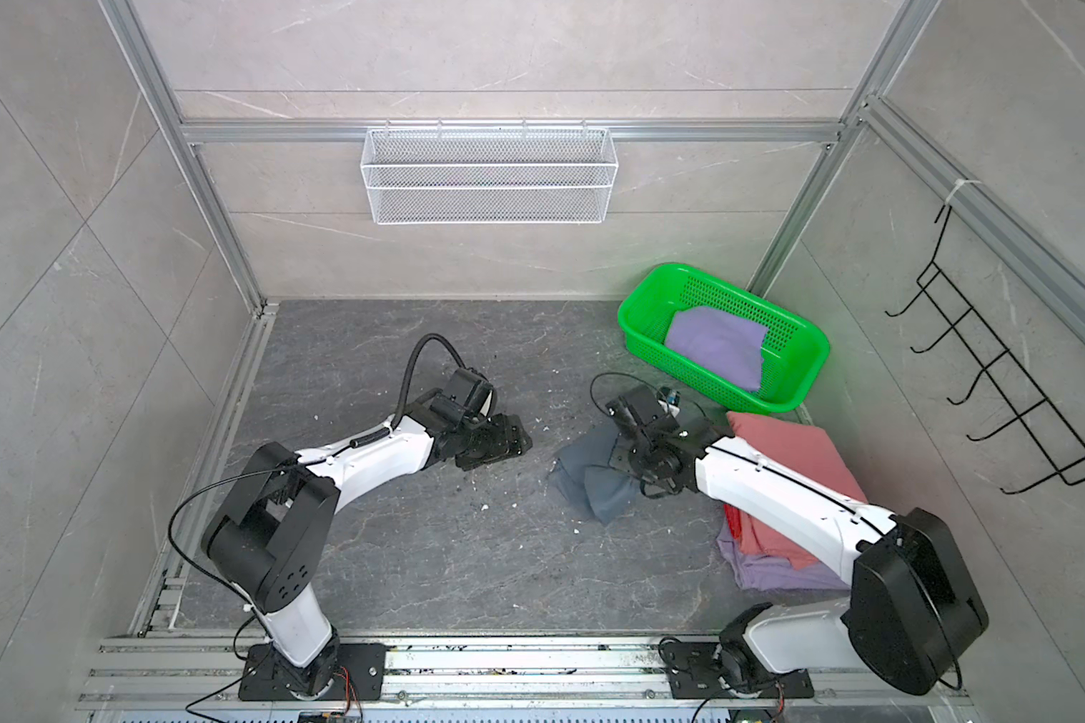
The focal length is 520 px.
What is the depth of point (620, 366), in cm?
111.0
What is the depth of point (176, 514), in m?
0.446
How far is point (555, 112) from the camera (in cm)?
92.1
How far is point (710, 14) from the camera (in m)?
0.803
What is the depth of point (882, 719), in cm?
72.0
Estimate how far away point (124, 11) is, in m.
0.777
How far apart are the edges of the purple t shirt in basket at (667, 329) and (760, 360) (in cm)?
19.4
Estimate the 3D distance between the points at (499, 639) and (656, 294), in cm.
76.6
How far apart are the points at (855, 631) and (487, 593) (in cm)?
50.2
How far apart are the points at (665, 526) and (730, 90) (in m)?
0.756
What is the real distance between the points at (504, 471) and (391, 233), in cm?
55.8
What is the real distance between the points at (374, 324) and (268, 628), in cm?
71.8
